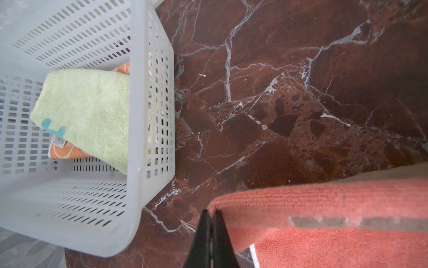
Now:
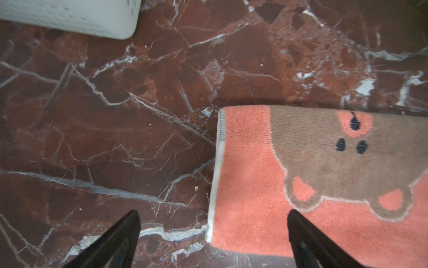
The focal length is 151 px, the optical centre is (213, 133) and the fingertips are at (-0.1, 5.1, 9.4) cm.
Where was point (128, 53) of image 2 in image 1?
[173, 187]
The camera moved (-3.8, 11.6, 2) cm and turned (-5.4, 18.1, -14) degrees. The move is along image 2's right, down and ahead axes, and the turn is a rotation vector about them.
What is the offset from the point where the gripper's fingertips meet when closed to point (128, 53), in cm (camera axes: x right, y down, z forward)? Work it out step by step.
Match in image 1: (173, 187)
Lens distortion: small, but non-square pixels can throw off triangulation
Estimated depth ≈ 17.5 cm
Right of the camera ≈ -9.9 cm
Down from the camera ≈ -8.6 cm
From the fingertips = (right, down, depth) - fingertips = (-9.9, -8.6, 17.5) - (-0.1, 5.1, 9.4) = (-9.8, -13.7, 8.1) cm
Would the fingertips close on that exact spot? no
